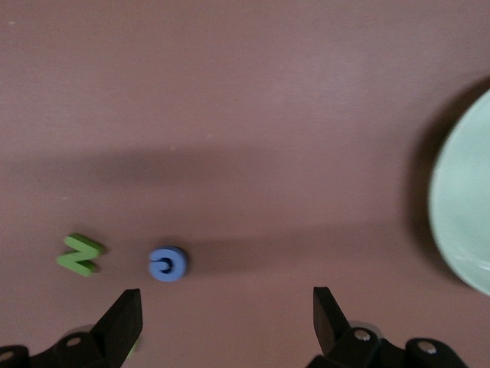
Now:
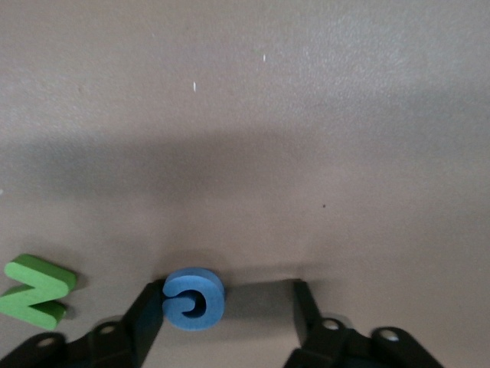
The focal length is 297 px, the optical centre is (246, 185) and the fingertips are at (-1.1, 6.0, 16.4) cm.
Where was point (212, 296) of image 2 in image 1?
[177, 261]
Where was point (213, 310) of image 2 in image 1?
[178, 269]
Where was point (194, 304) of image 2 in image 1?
[166, 266]
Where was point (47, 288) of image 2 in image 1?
[86, 252]
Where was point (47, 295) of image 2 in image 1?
[86, 256]
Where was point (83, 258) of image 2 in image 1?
[107, 237]
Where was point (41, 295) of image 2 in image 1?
[83, 256]
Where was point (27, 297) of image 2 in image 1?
[75, 257]
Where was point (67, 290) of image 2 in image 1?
[97, 255]
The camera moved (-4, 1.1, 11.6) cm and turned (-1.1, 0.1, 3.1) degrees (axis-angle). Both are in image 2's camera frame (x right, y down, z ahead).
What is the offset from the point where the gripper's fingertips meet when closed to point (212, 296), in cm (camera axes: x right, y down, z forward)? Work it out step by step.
Same point in image 1: (177, 261)
Lens distortion: small
Without the rotation = (177, 261) rotated by (1.1, -0.1, -3.1) degrees = (181, 259)
Disparity in y = 259 - 296 = -37 px
Pixels from centre = 259 - 185 = 74 px
Depth = (focal length * move down - pixels from centre * move ahead) / disparity = (297 * 1.1 - 74 * 11.6) / (-37) = (326.7 - 858.4) / (-37) = -531.7 / (-37) = 14.4 cm
Right of the camera = (x - centre x) * depth / focal length = (212 - 246) * 14.4 / 297 = -1.6 cm
Down from the camera = (y - centre y) * depth / focal length = (296 - 185) * 14.4 / 297 = 5.4 cm
From the fingertips = (right, down, depth) - fingertips = (-1.6, 5.4, 14.4) - (-1.1, 6.0, 16.4) = (-0.5, -0.6, -2.0) cm
Between the fingers? yes
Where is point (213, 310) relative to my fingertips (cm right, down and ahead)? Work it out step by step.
Same point in image 1: (178, 269)
Lens distortion: small
Without the rotation = (178, 269) rotated by (1.1, -0.1, -3.1) degrees = (182, 266)
Disparity in y = 266 - 310 = -44 px
Pixels from centre = 266 - 185 = 81 px
Depth = (focal length * move down - pixels from centre * move ahead) / disparity = (297 * 1.1 - 81 * 11.6) / (-44) = (326.7 - 939.6) / (-44) = -612.9 / (-44) = 13.9 cm
Right of the camera = (x - centre x) * depth / focal length = (213 - 246) * 13.9 / 297 = -1.5 cm
Down from the camera = (y - centre y) * depth / focal length = (310 - 185) * 13.9 / 297 = 5.9 cm
From the fingertips = (right, down, depth) - fingertips = (-1.5, 5.9, 13.9) - (-1.1, 6.0, 16.4) = (-0.4, -0.1, -2.5) cm
Between the fingers? yes
